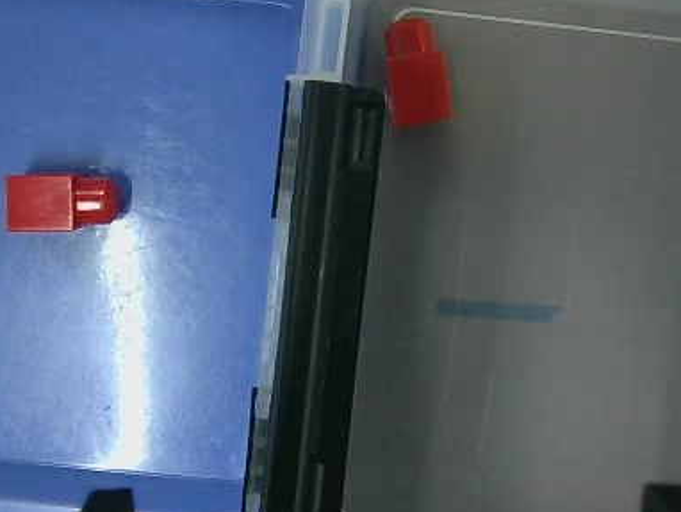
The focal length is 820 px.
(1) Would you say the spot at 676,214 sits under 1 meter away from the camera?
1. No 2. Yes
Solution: 2
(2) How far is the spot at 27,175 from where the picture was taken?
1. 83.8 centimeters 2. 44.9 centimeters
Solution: 2
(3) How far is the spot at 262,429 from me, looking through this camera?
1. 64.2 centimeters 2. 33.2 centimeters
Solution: 2
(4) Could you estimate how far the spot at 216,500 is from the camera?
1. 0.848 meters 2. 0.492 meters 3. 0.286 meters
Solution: 2
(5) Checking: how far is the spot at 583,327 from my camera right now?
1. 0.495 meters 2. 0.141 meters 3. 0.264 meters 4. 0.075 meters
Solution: 1
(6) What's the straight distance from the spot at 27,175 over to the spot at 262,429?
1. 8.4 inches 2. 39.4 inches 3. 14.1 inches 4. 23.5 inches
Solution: 1
